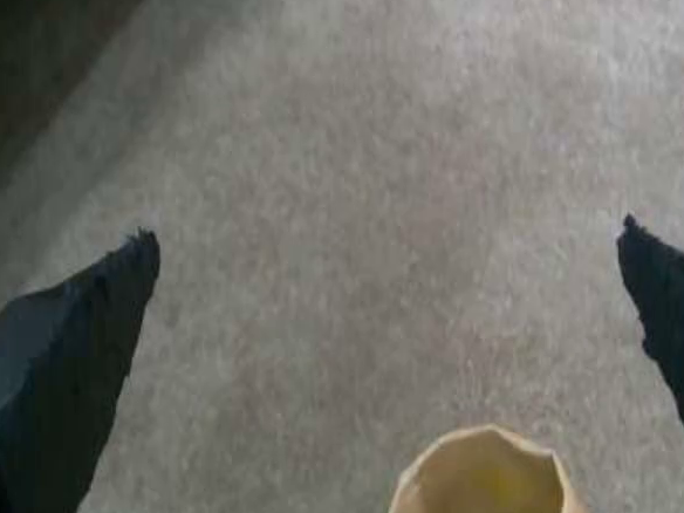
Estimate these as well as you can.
How far is the spot at column 425, row 411 from me, looking through this camera? (Unit: mm)
Answer:
313
Between the spot at column 135, row 462 and the spot at column 172, row 207, which is at greater depth?
Answer:
spot at column 172, row 207
Depth estimate for the spot at column 0, row 72, please. (Unit: mm)
Answer:
647
Where along the depth axis is the spot at column 473, row 43, counting from the camera? (Unit: mm)
Answer:
405
Distance of the spot at column 124, row 76 relative to the spot at column 0, row 72? (Unit: mm)
Answer:
206
Depth check: is the spot at column 124, row 76 in front of the spot at column 409, row 271 from the camera's point of view? (yes/no)
Answer:
no
What's the distance between the spot at column 172, row 207 and the spot at column 425, row 411? (Unit: mm)
Answer:
246
The spot at column 135, row 462 from the spot at column 473, row 43, distance? (Unit: mm)
Answer:
316
